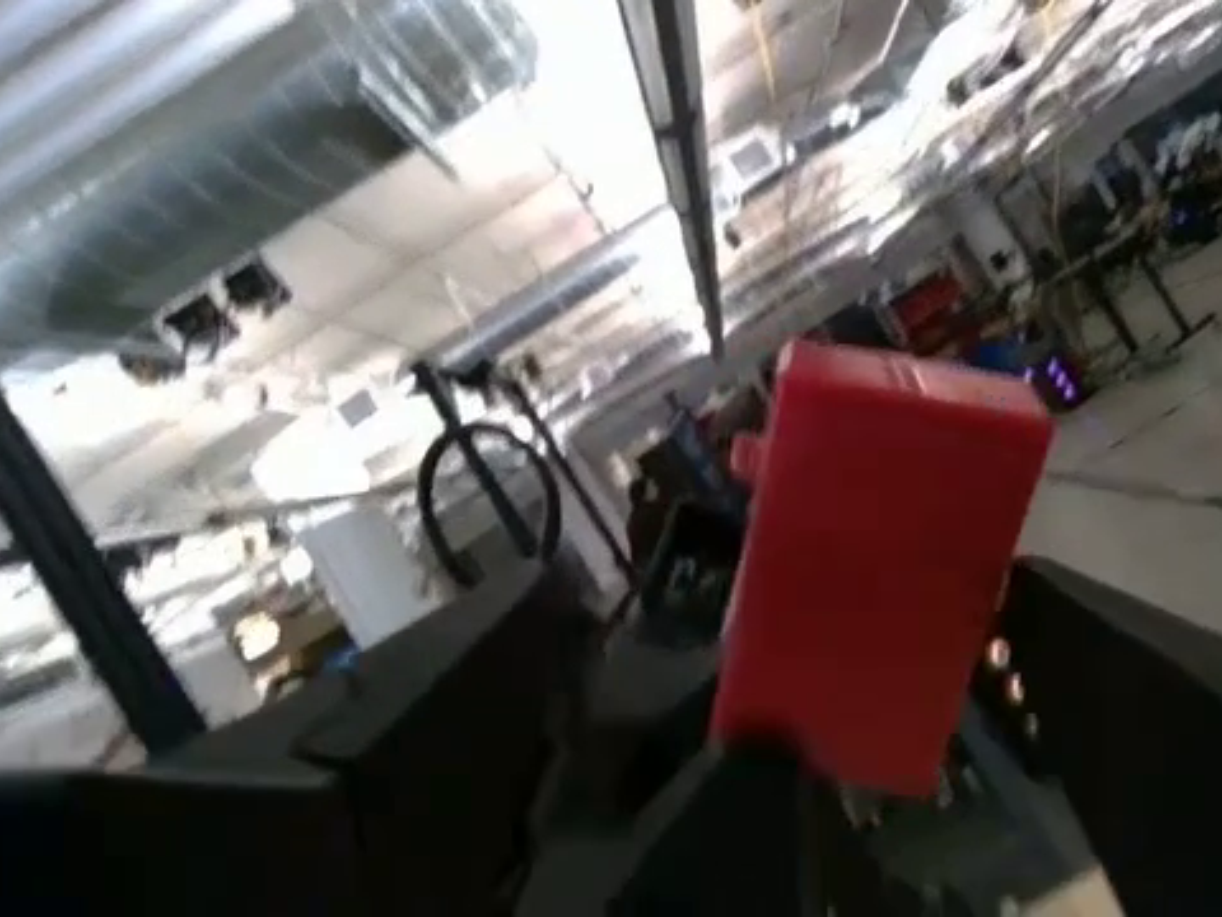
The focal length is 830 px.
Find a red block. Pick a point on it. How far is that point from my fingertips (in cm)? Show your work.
Where the fingertips would meet: pixel (791, 594), depth ≈ 10.9 cm
Red block: pixel (894, 462), depth ≈ 10.1 cm
Ahead = object depth − fingertip depth = 10.1 − 10.9 = -0.8 cm
Right of the fingertips ≈ 1.2 cm
Down from the fingertips ≈ -1.7 cm
Straight-line distance = √(ahead² + right² + down²) = √((-0.8)² + 1.2² + (-1.7)²) = 2.2 cm
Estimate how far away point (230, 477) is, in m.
4.553
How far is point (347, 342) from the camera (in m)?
4.573
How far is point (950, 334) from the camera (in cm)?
542.8
